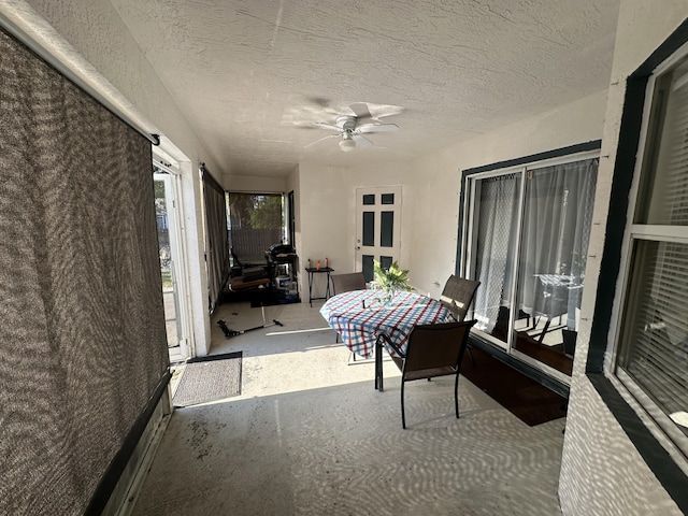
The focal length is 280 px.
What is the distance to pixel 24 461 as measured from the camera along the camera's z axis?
77cm

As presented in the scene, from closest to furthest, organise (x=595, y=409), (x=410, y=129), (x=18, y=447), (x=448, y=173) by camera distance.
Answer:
(x=18, y=447), (x=595, y=409), (x=410, y=129), (x=448, y=173)

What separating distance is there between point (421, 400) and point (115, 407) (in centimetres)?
203

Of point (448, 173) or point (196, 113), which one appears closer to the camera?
point (196, 113)

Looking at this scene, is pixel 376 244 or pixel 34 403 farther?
pixel 376 244

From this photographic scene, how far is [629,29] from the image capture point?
43.8 inches

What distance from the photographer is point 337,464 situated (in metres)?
1.72

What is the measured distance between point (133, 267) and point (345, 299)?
1765 millimetres

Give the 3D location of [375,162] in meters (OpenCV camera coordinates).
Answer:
(0.53, -1.59, 4.72)

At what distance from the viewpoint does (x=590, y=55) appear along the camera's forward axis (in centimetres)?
159

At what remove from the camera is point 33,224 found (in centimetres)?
85

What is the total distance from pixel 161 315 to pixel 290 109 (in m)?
1.90

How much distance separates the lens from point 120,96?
4.41 feet

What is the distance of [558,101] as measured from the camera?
2.22m

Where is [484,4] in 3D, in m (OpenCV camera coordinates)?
(0.62, -1.11, 1.24)

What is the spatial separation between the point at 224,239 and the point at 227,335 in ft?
8.67

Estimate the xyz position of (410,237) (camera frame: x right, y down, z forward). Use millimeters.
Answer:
(1095, -347, 4684)

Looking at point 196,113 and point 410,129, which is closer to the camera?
point 196,113

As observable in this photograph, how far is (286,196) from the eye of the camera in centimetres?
688

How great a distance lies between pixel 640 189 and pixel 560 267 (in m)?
1.60

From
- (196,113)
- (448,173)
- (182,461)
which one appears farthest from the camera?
(448,173)

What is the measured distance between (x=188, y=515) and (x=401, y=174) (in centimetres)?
449

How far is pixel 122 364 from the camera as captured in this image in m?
1.37
